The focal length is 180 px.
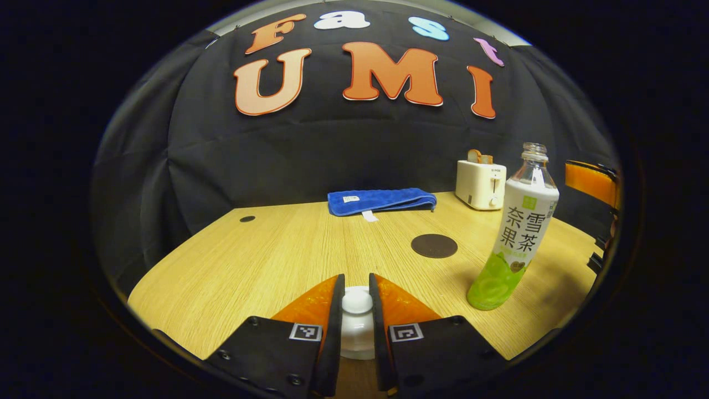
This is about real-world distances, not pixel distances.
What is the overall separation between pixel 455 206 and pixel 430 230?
0.214m

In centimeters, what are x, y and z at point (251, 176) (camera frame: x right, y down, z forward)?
(-40.3, -11.6, 59.9)

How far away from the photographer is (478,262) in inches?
9.91

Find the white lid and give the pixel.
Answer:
[356,321]

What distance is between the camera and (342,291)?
0.114 m

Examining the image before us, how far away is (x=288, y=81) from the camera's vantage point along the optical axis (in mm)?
456

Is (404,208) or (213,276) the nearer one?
(213,276)

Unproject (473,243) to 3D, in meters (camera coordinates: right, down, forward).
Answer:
(0.263, 0.101, 0.320)

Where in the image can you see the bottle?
(515, 244)

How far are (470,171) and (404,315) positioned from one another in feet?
1.862

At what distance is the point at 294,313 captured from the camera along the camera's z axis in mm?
82

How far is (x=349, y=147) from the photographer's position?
59.7 cm

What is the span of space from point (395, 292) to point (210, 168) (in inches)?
30.74

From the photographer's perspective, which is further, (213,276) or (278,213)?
(278,213)

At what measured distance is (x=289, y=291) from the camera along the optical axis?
235 mm

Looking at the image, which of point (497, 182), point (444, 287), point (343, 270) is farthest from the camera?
point (497, 182)

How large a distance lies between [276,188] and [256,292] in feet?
1.636

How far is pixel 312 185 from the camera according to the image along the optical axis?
65.3 cm

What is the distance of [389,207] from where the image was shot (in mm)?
564
